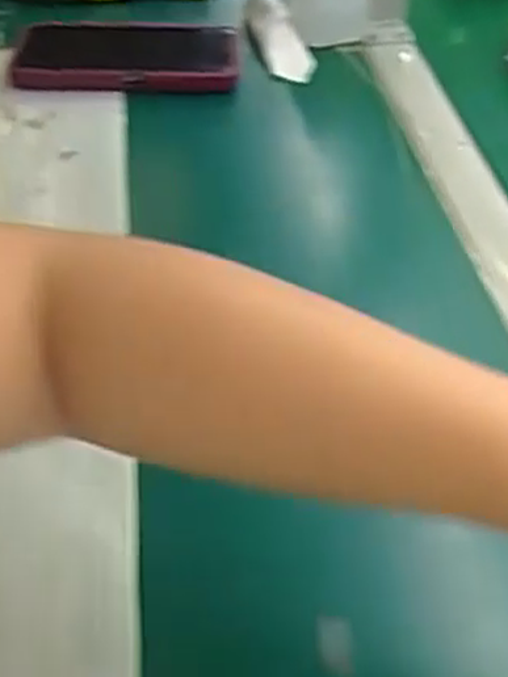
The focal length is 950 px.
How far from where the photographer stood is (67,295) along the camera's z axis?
338 mm

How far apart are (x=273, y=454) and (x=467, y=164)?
1.212ft

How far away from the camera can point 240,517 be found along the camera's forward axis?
0.454 meters

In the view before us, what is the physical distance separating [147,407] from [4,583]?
0.121m

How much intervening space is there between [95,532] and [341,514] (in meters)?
0.111

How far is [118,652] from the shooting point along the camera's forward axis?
39.6 centimetres

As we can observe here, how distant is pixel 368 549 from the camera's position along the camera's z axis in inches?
17.30

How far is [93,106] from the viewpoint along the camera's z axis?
0.685m

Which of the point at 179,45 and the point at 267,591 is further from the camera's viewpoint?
the point at 179,45

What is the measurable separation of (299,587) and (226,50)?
0.441m

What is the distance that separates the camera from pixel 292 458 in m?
0.337

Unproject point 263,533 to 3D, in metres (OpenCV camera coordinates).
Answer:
(0.005, 0.092, 0.452)

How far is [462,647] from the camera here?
1.384 ft

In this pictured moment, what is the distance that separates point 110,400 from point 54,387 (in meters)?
0.020

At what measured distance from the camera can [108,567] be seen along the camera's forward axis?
414 mm

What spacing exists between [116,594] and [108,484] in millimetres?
49

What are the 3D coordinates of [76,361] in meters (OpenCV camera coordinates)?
(-0.061, 0.008, 0.341)

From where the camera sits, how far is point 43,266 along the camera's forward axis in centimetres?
33.9

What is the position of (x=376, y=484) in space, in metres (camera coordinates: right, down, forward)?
(0.043, 0.051, 0.329)
